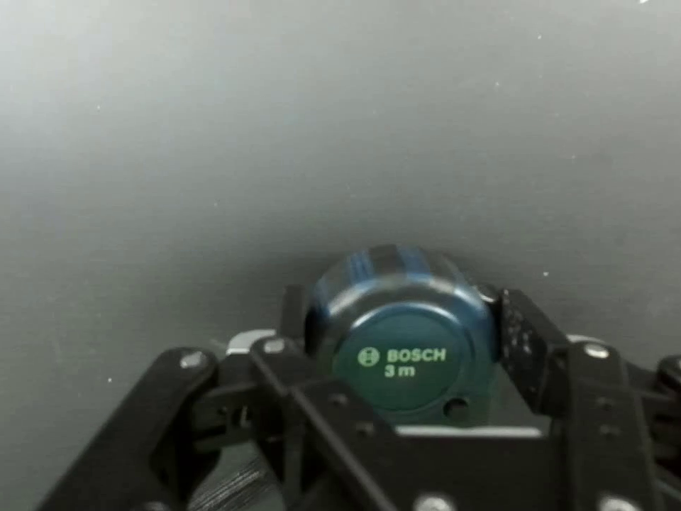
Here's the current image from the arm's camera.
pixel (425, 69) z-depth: 18.3 centimeters
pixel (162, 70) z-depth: 18.2 centimeters
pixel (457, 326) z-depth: 15.5 centimeters
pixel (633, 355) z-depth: 21.2 centimeters
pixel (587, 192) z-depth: 19.4 centimeters
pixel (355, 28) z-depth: 17.9 centimeters
